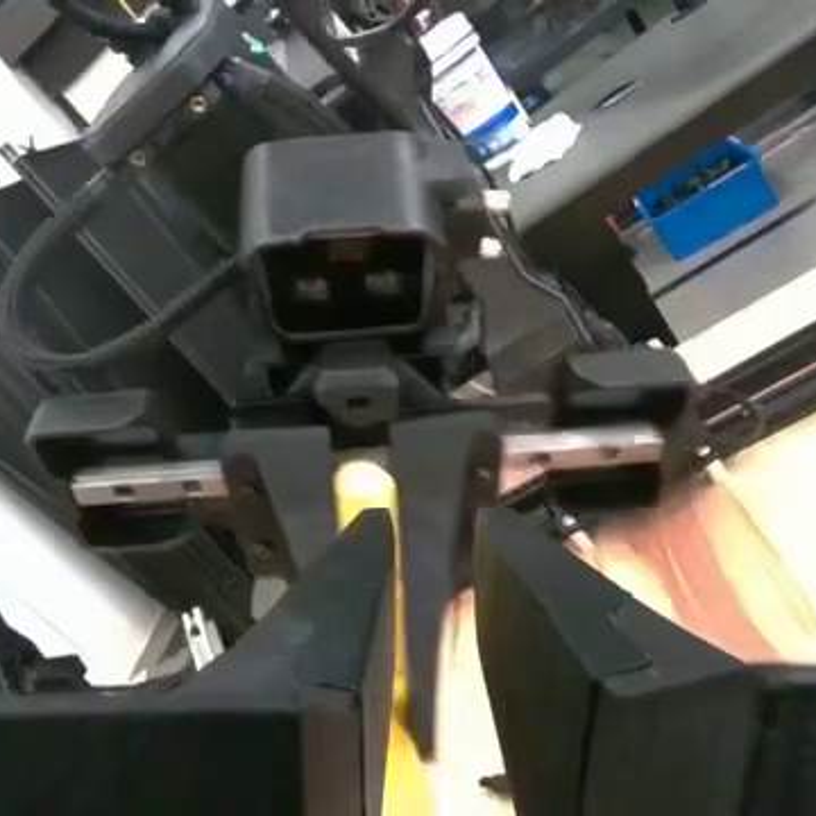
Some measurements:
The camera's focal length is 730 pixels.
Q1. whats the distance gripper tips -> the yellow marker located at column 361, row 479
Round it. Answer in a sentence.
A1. The yellow marker located at column 361, row 479 lies roughly 8 cm from the fingertips.

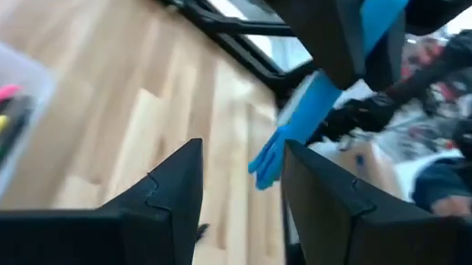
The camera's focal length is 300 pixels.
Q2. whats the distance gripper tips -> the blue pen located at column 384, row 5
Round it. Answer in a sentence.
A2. The blue pen located at column 384, row 5 lies roughly 8 cm from the fingertips.

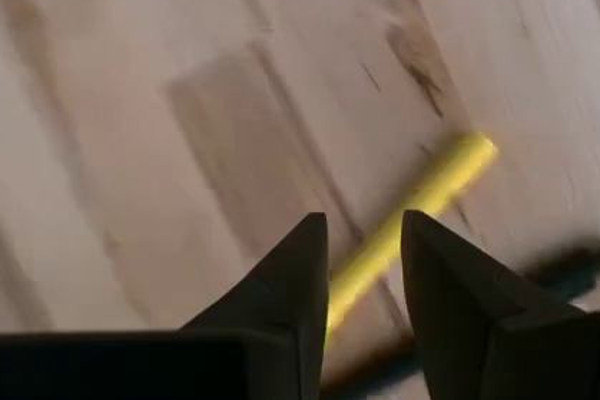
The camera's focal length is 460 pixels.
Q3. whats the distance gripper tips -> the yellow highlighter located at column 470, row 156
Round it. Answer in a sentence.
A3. The yellow highlighter located at column 470, row 156 lies roughly 5 cm from the fingertips.

